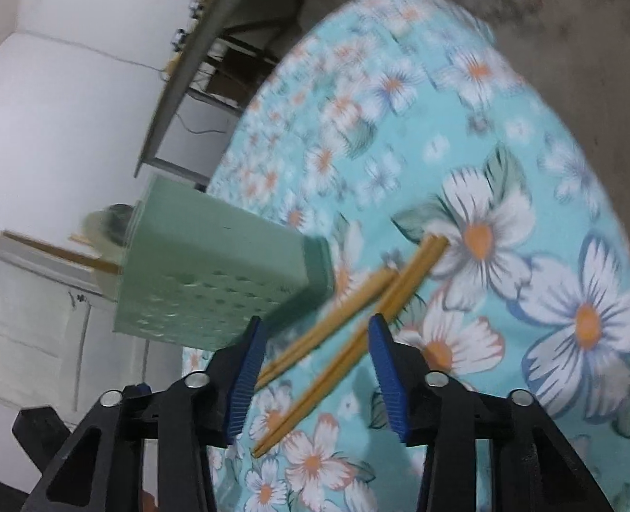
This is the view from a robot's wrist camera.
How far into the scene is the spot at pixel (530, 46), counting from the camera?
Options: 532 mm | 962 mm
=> 532 mm
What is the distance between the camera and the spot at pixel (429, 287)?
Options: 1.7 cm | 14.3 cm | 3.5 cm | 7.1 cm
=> 14.3 cm
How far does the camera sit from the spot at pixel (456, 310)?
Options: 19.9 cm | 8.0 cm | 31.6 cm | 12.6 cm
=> 12.6 cm
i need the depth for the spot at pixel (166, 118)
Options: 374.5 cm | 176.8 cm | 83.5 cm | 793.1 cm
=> 83.5 cm
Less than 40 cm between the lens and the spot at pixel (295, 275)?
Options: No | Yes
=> Yes
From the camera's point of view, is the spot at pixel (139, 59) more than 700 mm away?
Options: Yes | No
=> Yes
